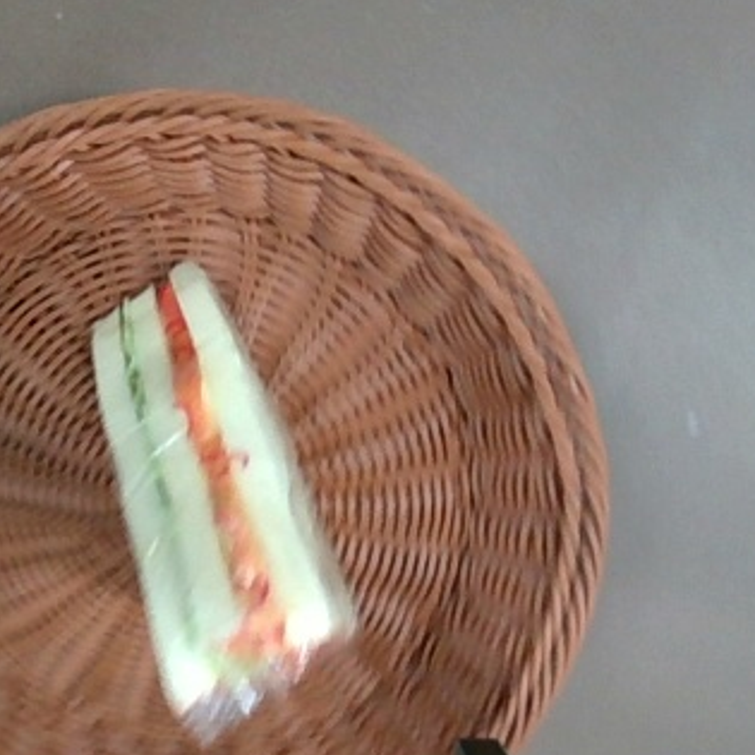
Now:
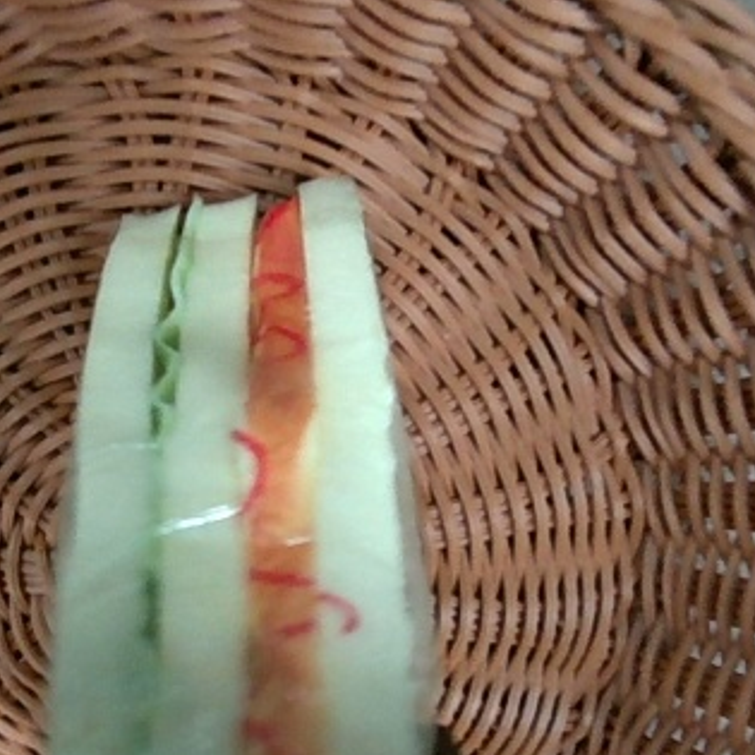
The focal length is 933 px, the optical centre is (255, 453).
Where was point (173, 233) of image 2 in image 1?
[119, 322]
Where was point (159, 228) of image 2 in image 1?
[112, 322]
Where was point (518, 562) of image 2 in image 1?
[381, 413]
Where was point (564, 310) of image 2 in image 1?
[343, 268]
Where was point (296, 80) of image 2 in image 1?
[151, 216]
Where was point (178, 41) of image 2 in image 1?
[86, 223]
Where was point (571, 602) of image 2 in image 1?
[422, 424]
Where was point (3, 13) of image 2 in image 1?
out of view
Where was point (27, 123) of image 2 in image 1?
[30, 295]
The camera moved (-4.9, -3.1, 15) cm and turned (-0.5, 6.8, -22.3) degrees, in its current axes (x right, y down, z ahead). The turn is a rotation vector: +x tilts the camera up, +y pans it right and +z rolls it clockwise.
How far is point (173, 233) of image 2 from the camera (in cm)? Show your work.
In image 1: (119, 322)
Lens distortion: small
Without the rotation = (119, 322) rotated by (0.5, -6.8, 22.3) degrees = (70, 247)
Disparity in x = 70 - 173 = -103 px
Pixels from centre = 70 - 255 = -185 px
Depth = (focal length * move right - pixels from centre * move ahead) / disparity = (933 * (-4.9) - (-185) * 15) / (-103) = (-4571.7 - (-2775)) / (-103) = -1796.7 / (-103) = 17.4 cm
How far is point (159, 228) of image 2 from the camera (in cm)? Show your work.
In image 1: (112, 322)
Lens distortion: small
Without the rotation = (112, 322) rotated by (0.5, -6.8, 22.3) degrees = (63, 244)
Disparity in x = 63 - 159 = -96 px
Pixels from centre = 63 - 255 = -192 px
Depth = (focal length * move right - pixels from centre * move ahead) / disparity = (933 * (-4.9) - (-192) * 15) / (-96) = (-4571.7 - (-2880)) / (-96) = -1691.7 / (-96) = 17.6 cm
